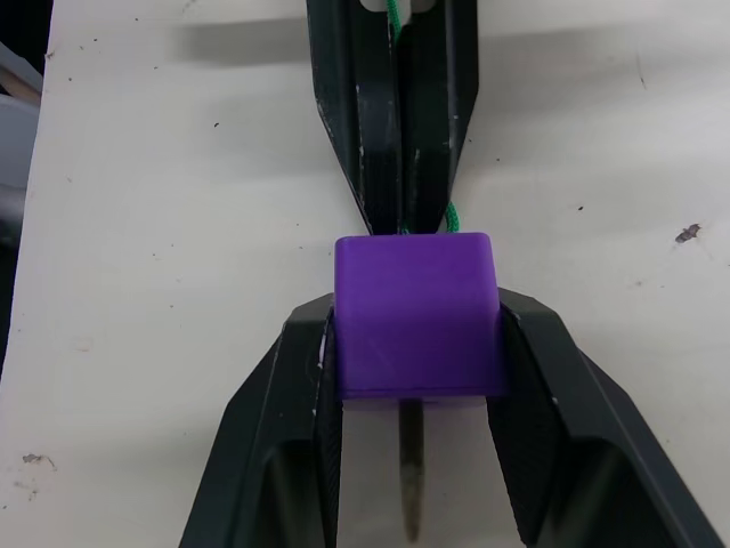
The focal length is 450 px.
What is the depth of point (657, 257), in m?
0.10
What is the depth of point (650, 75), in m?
0.12
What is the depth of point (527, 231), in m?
0.11
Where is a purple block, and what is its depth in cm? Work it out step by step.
Pixel: (416, 315)
Endpoints: (336, 319), (499, 313)
Span in the image = √((499 - 336)² + (319 - 313)²) = 163 px
Actual span ≈ 2.9 cm
Distance = focal length · actual span / span in the image = 450 · 2.9 / 163 = 8.0 cm
